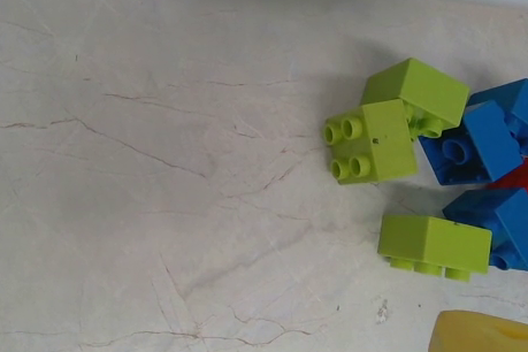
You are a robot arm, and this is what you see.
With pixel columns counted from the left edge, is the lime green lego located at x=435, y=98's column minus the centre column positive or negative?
positive
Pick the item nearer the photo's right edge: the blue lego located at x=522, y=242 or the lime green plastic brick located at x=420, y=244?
the blue lego
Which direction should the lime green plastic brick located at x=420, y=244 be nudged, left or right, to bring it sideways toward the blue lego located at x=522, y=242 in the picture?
right
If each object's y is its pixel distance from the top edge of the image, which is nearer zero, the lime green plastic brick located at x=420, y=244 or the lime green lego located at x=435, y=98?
the lime green lego
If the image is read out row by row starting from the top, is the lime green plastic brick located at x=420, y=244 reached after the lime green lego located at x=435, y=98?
yes
